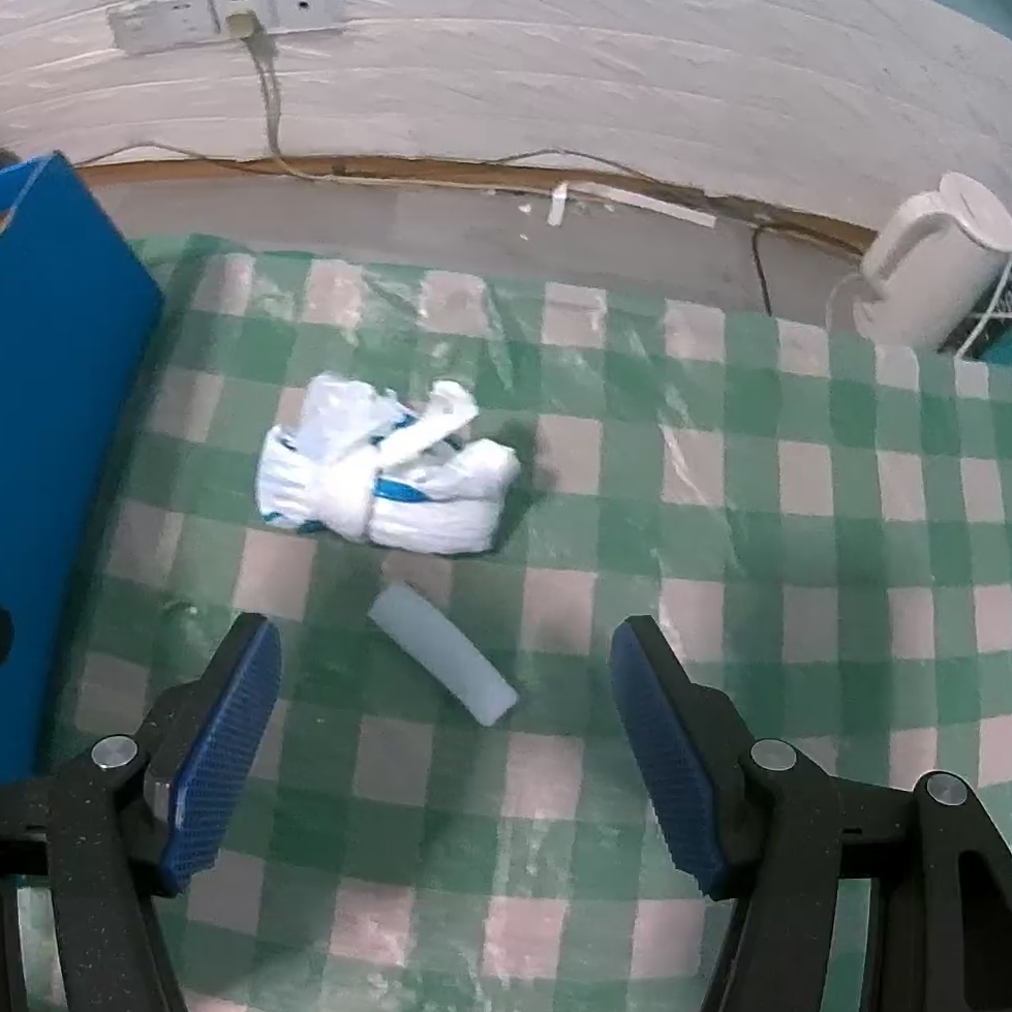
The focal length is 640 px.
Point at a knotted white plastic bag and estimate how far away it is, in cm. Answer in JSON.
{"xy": [367, 467], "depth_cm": 24.2}
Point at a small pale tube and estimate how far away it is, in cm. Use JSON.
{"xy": [412, 621], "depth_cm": 24.3}
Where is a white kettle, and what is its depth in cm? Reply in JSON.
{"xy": [947, 244], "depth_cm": 51.3}
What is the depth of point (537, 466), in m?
0.28
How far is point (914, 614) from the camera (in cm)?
24.2
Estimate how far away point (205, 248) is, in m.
0.32
